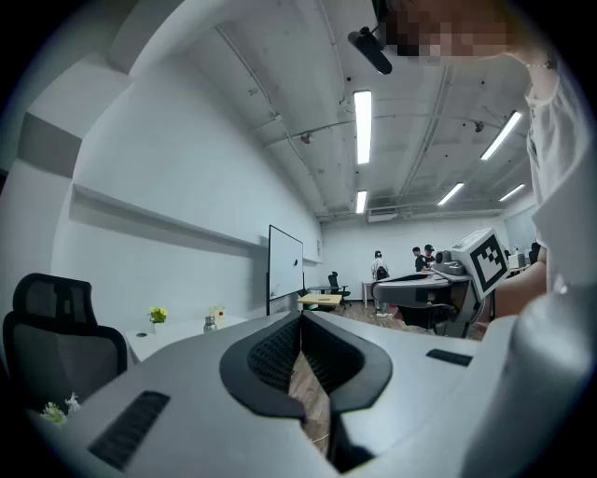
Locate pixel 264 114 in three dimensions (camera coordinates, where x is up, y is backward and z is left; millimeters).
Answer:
(1731, -1544, 476)

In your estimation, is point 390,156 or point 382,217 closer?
point 390,156

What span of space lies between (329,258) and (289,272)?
378.8 cm

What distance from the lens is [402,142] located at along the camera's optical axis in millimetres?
2135

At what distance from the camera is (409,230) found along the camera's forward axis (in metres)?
4.81

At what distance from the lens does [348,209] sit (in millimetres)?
5173

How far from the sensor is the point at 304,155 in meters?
2.65

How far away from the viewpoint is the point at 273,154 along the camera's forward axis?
238.7 cm

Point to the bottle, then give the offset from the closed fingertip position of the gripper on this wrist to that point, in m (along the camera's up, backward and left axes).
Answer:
[211, 323], offset (-0.397, -0.499, 0.472)

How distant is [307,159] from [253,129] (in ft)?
4.44

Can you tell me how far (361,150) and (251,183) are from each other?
180.0 cm

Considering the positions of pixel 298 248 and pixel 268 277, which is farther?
pixel 298 248

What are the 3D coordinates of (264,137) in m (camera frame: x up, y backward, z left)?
(1.632, -1.945, 0.552)

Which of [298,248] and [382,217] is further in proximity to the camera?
[382,217]

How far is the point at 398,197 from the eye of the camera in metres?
4.21

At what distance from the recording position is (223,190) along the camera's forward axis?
4.145 ft

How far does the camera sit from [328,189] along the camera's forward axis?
390.8 cm

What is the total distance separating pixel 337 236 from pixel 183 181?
5.58 meters
